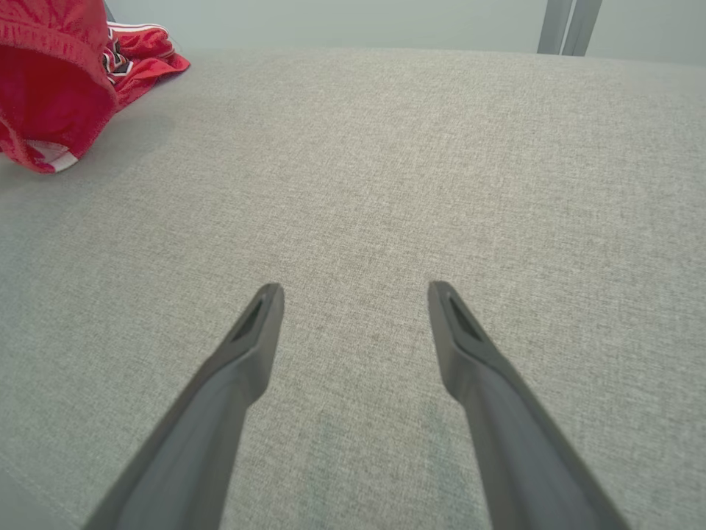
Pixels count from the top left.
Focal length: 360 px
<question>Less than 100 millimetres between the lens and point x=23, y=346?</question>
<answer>no</answer>
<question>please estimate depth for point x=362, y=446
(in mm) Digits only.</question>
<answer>155</answer>
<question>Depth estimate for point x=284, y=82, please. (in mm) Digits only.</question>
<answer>357</answer>
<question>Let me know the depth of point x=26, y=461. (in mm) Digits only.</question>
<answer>187</answer>
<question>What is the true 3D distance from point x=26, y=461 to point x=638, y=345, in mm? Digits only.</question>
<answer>315</answer>
